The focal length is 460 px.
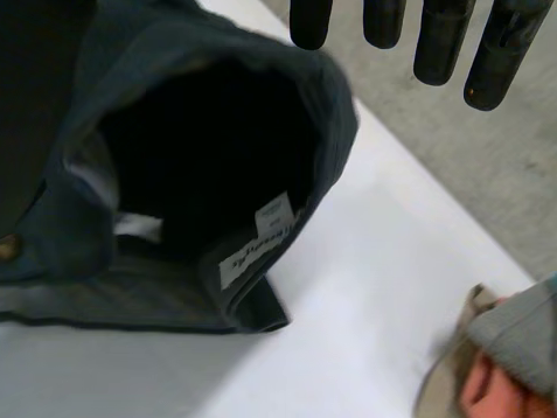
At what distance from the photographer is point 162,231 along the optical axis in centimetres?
26.5

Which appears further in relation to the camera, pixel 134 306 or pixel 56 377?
pixel 134 306

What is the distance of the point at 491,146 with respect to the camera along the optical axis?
0.629 meters

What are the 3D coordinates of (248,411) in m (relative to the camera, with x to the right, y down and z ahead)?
(-0.015, 0.104, 0.235)

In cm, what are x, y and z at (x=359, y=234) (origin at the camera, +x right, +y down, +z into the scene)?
(7.4, 2.3, 42.1)

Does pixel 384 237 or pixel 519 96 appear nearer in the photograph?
pixel 384 237

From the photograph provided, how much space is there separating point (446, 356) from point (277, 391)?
0.531ft

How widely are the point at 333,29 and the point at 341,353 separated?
1.711ft

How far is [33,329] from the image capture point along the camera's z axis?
0.650ft

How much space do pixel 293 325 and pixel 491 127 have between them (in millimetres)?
470

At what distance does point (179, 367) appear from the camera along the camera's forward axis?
22.7cm

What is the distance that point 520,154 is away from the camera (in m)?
0.615

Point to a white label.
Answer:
(262, 243)

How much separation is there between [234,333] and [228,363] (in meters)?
0.020

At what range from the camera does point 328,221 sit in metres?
0.403

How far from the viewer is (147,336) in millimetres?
228

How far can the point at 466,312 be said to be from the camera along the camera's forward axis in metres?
0.442

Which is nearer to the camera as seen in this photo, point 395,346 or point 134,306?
point 134,306
